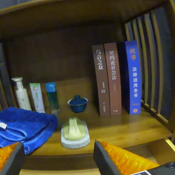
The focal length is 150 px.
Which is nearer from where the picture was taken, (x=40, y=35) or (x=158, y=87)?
(x=158, y=87)

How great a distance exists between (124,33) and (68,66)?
0.941 ft

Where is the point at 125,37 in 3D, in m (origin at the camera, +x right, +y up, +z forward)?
(0.166, 0.237, 0.572)

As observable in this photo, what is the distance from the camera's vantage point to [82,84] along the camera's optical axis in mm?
617

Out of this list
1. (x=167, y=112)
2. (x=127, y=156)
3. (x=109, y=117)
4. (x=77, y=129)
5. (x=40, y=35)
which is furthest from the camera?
(x=40, y=35)

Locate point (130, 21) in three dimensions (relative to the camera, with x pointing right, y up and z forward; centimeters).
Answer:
(17.1, 27.7, 47.6)

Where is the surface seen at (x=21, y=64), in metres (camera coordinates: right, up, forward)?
(-0.278, 0.113, 0.575)

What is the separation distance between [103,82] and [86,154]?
0.249 metres

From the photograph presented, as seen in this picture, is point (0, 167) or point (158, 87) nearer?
point (0, 167)

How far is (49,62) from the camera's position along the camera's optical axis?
58.3cm

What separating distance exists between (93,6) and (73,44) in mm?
299

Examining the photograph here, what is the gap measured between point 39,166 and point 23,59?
488 mm

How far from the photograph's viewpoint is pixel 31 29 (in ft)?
1.387

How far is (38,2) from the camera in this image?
0.208 metres

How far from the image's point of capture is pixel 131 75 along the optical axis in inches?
17.36

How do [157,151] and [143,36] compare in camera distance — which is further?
[143,36]

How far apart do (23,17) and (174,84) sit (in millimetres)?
384

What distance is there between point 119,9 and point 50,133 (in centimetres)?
43.7

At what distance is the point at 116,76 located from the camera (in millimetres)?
454

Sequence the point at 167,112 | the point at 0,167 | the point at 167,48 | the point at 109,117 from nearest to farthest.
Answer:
the point at 0,167 < the point at 167,112 < the point at 109,117 < the point at 167,48

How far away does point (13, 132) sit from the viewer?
339mm

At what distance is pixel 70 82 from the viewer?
612 mm

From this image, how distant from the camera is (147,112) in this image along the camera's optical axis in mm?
472
